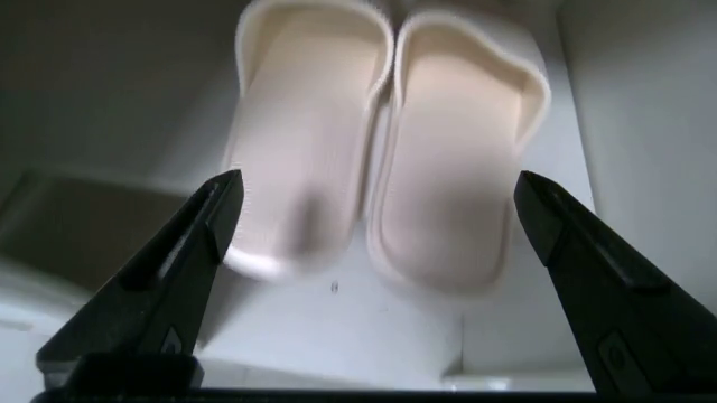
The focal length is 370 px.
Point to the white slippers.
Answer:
[448, 157]

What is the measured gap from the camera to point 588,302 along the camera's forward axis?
3.60 inches

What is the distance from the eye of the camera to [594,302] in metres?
0.089
